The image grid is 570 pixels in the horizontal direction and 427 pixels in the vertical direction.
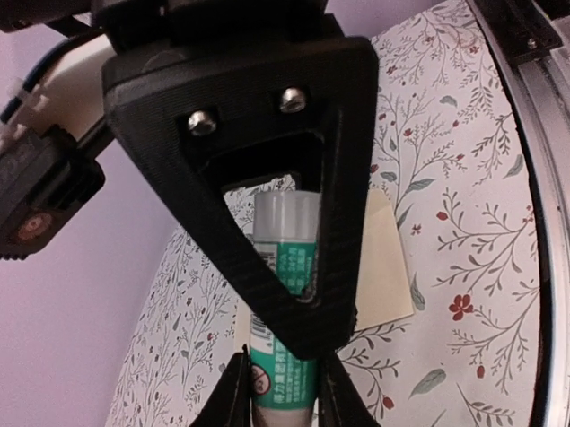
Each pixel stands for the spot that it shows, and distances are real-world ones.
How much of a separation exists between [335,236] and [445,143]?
251 millimetres

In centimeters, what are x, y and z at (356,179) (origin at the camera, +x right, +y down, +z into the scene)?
(1.6, -0.8, 6.8)

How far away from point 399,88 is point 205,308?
1.347ft

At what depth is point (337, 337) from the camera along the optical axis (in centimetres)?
7.4

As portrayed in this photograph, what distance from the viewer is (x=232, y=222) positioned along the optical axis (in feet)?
0.22

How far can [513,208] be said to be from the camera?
185 mm

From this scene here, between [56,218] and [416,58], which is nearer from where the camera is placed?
[56,218]

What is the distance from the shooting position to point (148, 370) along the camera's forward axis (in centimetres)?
46.4

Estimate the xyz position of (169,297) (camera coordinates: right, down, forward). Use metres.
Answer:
(-0.222, 0.162, 0.546)

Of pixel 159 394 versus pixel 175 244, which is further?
pixel 175 244

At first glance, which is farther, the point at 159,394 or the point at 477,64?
the point at 159,394

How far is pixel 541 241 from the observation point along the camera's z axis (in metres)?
0.16

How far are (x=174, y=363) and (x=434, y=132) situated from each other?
0.47 m

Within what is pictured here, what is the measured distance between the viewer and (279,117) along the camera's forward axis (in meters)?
0.07

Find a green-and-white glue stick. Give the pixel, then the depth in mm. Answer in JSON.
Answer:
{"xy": [288, 233], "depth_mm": 80}

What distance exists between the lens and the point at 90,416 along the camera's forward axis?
0.50 metres

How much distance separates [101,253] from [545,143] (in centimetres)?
77.9

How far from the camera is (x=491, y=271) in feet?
0.59
